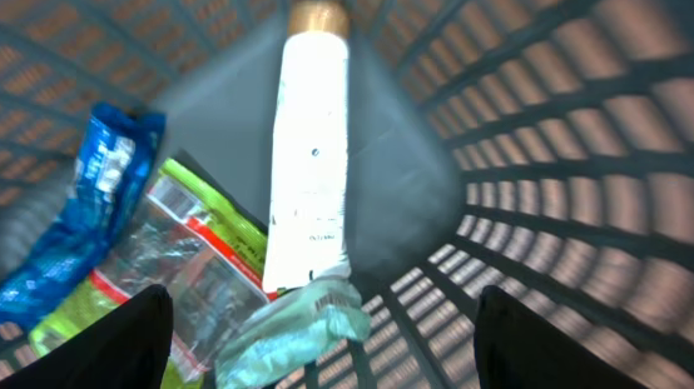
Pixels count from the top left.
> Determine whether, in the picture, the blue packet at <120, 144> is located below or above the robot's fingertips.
above
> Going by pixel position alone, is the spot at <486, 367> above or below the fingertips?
below
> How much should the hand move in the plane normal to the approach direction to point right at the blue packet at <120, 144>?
left 14.7 centimeters, then down 4.6 centimeters
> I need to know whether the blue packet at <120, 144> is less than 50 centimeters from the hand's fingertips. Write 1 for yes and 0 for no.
1
